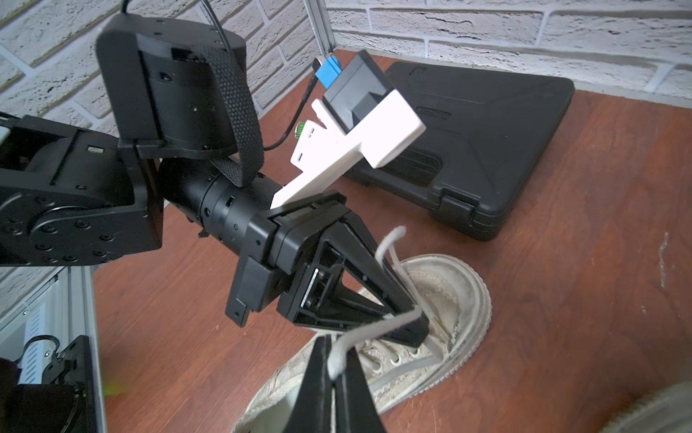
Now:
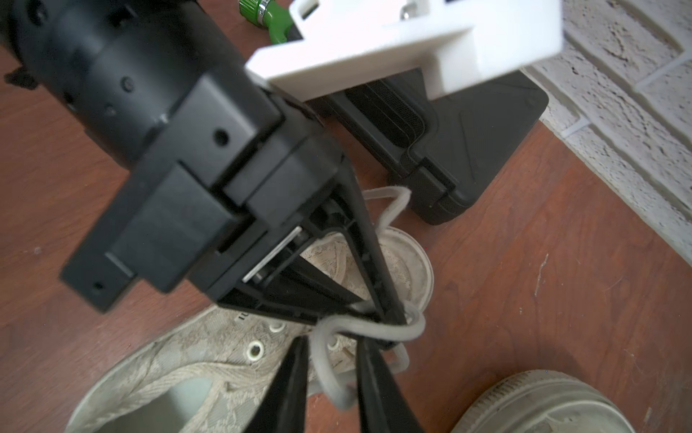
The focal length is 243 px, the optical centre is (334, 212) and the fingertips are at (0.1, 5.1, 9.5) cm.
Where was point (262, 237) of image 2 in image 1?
[301, 279]
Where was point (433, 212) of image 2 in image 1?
[476, 229]
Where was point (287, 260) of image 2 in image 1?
[324, 291]
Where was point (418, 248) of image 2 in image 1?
[459, 265]
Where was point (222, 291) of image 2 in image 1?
[293, 315]
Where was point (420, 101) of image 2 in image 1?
[430, 146]
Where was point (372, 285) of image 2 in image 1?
[380, 297]
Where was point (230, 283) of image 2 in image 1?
[296, 310]
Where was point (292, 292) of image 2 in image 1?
[338, 312]
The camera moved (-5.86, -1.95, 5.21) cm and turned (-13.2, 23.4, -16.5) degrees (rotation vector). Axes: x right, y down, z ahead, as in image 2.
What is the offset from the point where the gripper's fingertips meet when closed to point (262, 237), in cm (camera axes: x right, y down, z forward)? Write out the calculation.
In image 1: (301, 279)
Lens distortion: small
Corrected for the turn = (301, 279) rotated by (13.2, -23.4, 16.5) degrees = (179, 198)
Disparity in x = 179 − 262 = -83 px
Pixels from centre = 179 − 334 = -155 px
Depth = (focal length × move right − pixels from centre × move ahead) / disparity = (243 × (-5.86) − (-155) × 5.21) / (-83) = (-1423.98 − (-807.55)) / (-83) = -616.43 / (-83) = 7.4 cm
Right of the camera = (x − centre x) × depth / focal length = (262 − 334) × 7.4 / 243 = -2.2 cm
Down from the camera = (y − centre y) × depth / focal length = (237 − 212) × 7.4 / 243 = 0.8 cm
From the fingertips = (right, down, depth) − fingertips = (-2.2, 0.8, 7.4) − (0.1, 5.1, 9.5) = (-2.3, -4.3, -2.1) cm
Between the fingers? no
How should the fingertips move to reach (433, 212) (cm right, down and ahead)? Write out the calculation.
In image 1: (476, 229)
Lens distortion: small
Corrected for the turn = (476, 229) rotated by (13.2, -23.4, 16.5) degrees = (363, 196)
Disparity in x = 363 − 433 = -70 px
Pixels from centre = 363 − 334 = 29 px
Depth = (focal length × move right − pixels from centre × move ahead) / disparity = (243 × (-5.86) − 29 × 5.21) / (-70) = (-1423.98 − 151.09) / (-70) = -1575.07 / (-70) = 22.5 cm
Right of the camera = (x − centre x) × depth / focal length = (433 − 334) × 22.5 / 243 = 9.2 cm
Down from the camera = (y − centre y) × depth / focal length = (212 − 212) × 22.5 / 243 = 0.0 cm
From the fingertips = (right, down, depth) − fingertips = (9.2, 0.0, 22.5) − (0.1, 5.1, 9.5) = (9.1, -5.1, 13.0) cm
Between the fingers? no
